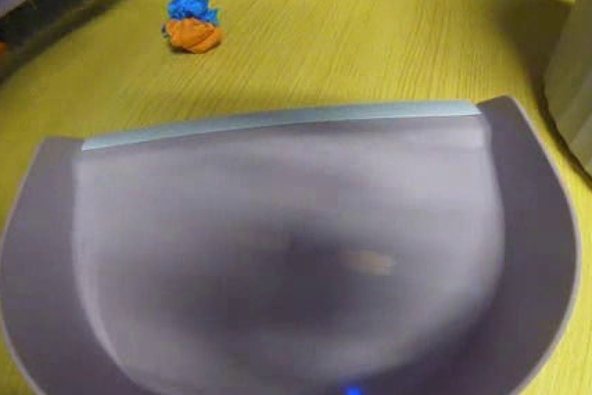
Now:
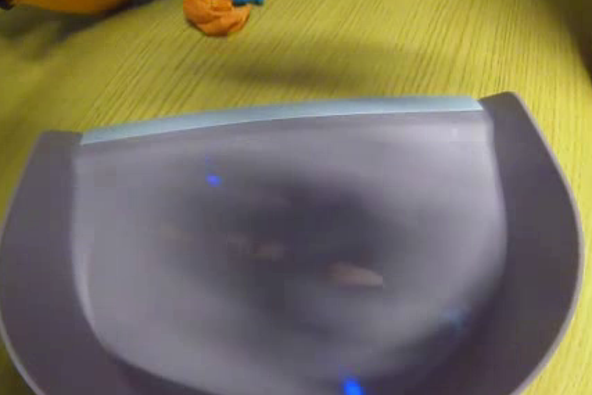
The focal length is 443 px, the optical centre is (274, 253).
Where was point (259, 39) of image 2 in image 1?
[246, 97]
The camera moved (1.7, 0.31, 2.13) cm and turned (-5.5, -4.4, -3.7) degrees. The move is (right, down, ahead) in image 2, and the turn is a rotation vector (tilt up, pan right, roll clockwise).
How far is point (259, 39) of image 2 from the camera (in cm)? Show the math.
In image 1: (246, 97)
Lens distortion: too large to triangulate
Depth by eye ≈ 21.3 cm
